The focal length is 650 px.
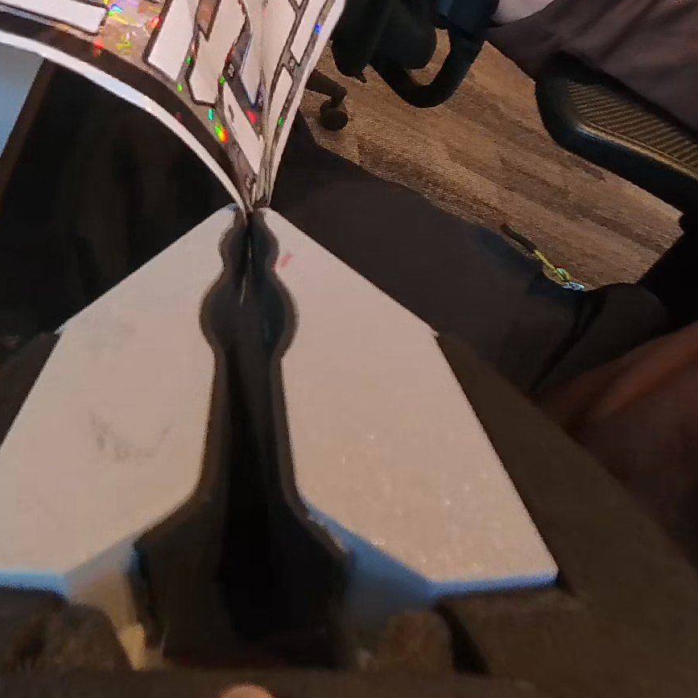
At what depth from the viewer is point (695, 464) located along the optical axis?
23.5cm

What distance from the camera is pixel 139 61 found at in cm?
10.5

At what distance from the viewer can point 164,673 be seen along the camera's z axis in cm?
5.5

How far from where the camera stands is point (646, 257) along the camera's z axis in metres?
2.04

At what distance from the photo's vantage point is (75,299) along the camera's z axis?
116 millimetres

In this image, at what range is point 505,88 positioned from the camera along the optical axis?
87.16 inches

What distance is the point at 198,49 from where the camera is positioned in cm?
11.8

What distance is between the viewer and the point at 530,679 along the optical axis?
6.3 cm

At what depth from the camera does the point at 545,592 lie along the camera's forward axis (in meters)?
0.07
